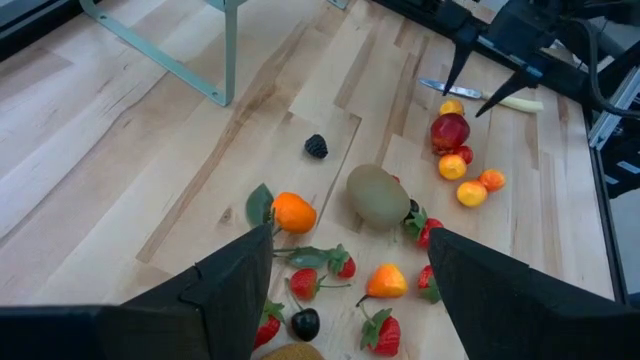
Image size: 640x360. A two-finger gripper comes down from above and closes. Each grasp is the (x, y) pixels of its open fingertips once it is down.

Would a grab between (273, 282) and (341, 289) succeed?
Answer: No

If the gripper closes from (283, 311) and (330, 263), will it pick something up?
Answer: No

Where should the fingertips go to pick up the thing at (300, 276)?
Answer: [[303, 314], [311, 260]]

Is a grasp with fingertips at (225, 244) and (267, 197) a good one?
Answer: No

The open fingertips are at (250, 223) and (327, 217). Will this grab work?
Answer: Yes

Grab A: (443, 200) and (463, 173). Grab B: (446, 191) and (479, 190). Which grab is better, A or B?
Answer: B

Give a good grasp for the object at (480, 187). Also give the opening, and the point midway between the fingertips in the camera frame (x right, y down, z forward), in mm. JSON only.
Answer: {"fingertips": [[469, 173], [477, 226]], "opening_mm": 74, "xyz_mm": [183, 19, 392]}

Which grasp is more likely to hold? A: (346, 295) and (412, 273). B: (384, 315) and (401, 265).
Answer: A

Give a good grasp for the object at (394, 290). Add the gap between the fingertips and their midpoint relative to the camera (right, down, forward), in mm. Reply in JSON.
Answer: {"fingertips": [[359, 264], [410, 305]], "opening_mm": 61, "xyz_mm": [59, 97, 308]}

